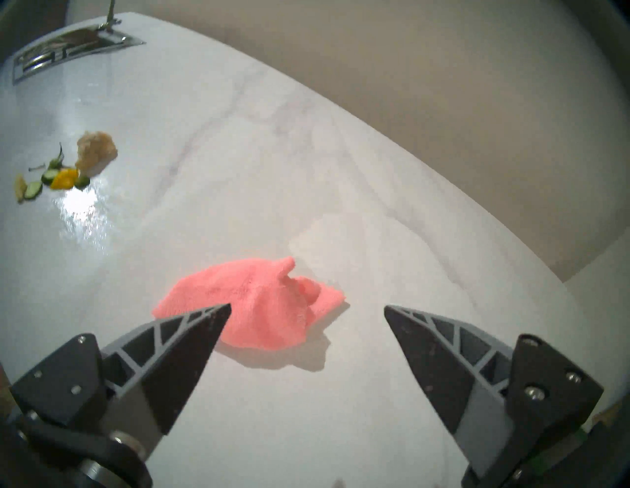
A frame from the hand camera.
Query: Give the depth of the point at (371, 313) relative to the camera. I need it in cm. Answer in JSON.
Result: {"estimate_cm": 28.6}
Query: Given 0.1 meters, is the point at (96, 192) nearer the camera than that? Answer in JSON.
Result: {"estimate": false}
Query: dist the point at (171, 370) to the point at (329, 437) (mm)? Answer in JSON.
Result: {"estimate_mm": 192}
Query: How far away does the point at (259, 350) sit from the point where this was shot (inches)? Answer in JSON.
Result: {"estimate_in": 8.6}
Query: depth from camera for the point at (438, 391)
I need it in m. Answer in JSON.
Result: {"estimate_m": 0.072}
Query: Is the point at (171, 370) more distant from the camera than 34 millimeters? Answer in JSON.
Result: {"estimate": true}
